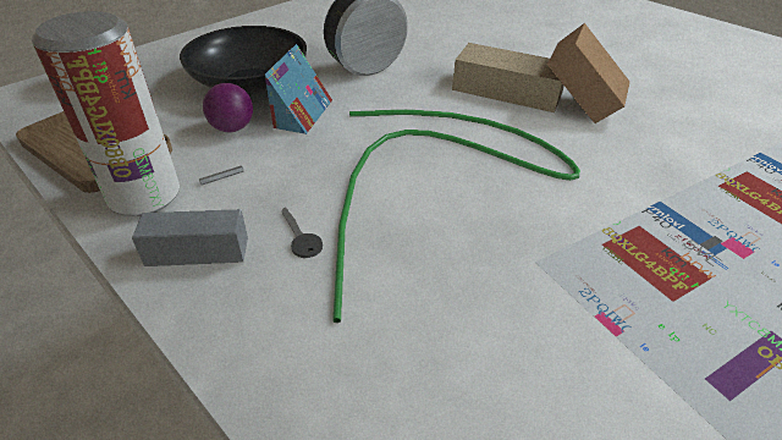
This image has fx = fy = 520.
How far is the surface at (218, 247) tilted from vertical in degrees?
roughly 0°
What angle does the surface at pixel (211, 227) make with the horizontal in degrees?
roughly 2°
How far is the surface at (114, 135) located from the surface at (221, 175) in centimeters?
roughly 9.4 centimetres
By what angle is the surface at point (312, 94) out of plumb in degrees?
roughly 32°
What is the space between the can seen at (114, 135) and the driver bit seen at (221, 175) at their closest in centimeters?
roughly 1.5 centimetres
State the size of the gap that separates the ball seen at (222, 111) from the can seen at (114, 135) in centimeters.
roughly 6.0 centimetres
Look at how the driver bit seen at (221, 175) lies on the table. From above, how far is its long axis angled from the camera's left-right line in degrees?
roughly 32°
